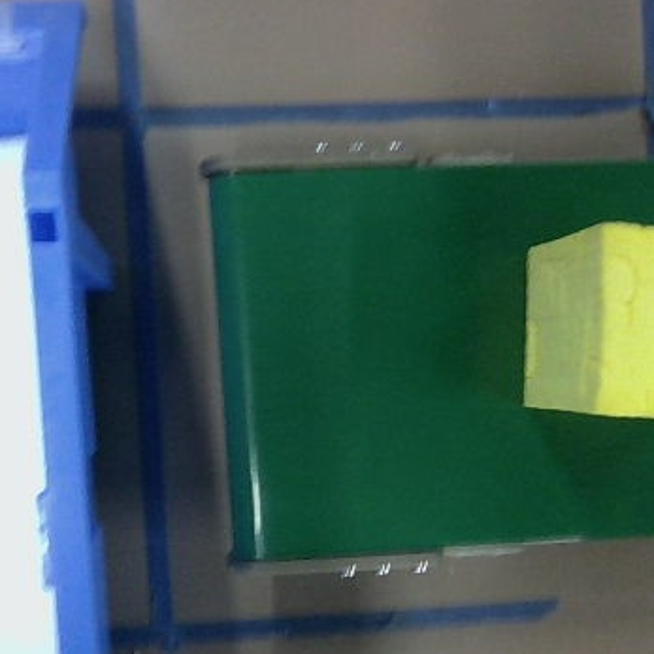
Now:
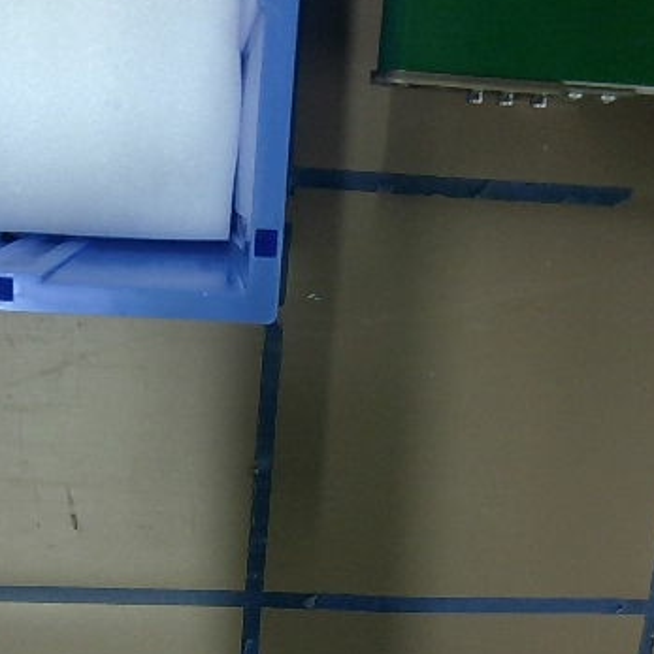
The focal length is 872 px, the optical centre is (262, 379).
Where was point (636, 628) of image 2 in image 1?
out of view
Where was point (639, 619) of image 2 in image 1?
out of view
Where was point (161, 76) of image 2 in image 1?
[7, 566]
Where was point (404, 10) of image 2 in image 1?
[251, 498]
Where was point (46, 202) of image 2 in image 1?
out of view
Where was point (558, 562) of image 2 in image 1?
out of view
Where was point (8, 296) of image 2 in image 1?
out of view
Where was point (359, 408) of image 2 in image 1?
out of view
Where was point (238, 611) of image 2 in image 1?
out of view
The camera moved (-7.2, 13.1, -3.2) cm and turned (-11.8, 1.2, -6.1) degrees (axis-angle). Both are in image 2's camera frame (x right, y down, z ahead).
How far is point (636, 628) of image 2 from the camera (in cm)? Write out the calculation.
Match in image 1: out of view, so can't triangulate
Estimated depth ≈ 52.3 cm
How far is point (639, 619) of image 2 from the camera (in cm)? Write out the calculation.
Match in image 1: out of view, so can't triangulate
Estimated depth ≈ 52.1 cm
